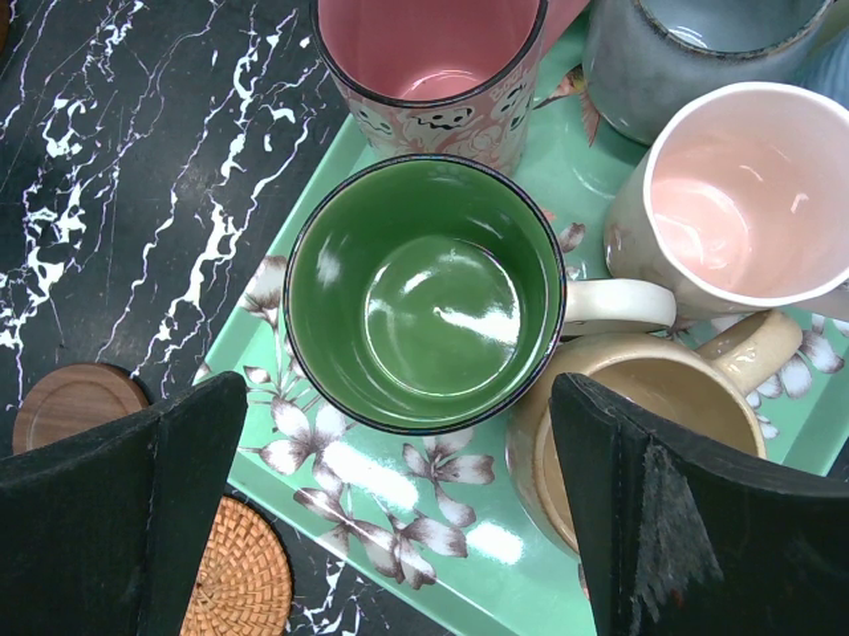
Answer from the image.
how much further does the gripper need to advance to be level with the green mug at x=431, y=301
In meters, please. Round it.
0.11 metres
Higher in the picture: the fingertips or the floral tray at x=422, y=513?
the fingertips
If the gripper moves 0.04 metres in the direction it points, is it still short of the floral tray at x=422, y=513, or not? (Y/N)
N
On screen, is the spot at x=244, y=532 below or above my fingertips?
below
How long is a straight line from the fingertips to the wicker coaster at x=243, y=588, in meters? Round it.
0.22 metres
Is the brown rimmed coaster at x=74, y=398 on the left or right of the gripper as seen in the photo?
left
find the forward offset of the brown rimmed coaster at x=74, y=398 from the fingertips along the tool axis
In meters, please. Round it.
0.09 metres
